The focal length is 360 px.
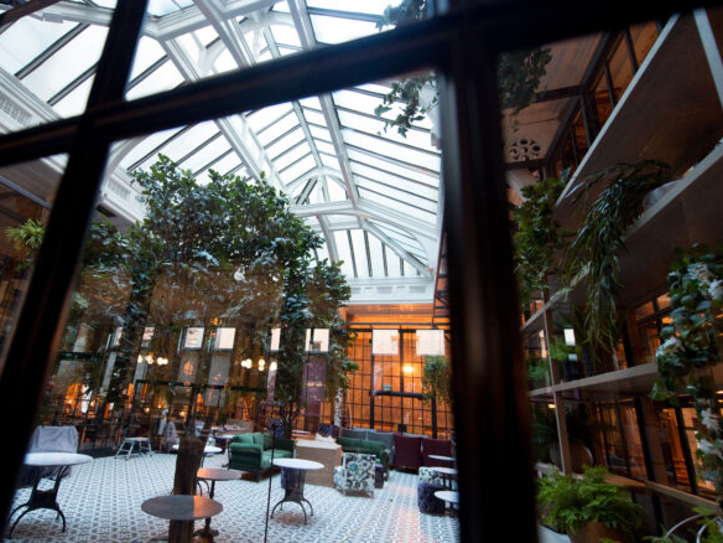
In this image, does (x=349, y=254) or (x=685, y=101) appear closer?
(x=685, y=101)

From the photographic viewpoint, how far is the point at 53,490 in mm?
2440

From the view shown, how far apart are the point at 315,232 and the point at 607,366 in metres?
2.35

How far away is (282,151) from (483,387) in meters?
8.73

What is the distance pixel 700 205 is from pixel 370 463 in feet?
18.0

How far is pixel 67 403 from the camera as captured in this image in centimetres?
208

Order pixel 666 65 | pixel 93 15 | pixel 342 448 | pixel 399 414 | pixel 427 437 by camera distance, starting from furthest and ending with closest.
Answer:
pixel 399 414
pixel 427 437
pixel 342 448
pixel 93 15
pixel 666 65

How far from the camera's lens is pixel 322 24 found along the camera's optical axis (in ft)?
17.0

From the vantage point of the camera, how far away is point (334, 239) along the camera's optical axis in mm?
14608

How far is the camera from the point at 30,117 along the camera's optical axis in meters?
3.70

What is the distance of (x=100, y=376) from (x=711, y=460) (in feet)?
9.15

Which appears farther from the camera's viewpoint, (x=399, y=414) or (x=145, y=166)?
(x=399, y=414)

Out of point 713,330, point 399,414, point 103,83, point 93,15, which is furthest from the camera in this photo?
point 399,414

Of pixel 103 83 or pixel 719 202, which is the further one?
pixel 719 202

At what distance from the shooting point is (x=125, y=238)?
2394mm

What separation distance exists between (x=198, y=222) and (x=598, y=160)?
8.06 feet

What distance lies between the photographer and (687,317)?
3.02 feet

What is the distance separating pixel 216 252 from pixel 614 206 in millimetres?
2262

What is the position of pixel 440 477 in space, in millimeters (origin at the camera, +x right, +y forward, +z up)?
(1160, 5363, -3052)

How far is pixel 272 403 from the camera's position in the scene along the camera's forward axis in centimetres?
233

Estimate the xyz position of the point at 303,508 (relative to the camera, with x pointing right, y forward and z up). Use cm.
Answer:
(-46, 288, -189)

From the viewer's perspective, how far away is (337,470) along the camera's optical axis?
461 cm

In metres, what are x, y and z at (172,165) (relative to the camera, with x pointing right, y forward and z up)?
(-1.58, 3.00, 0.88)
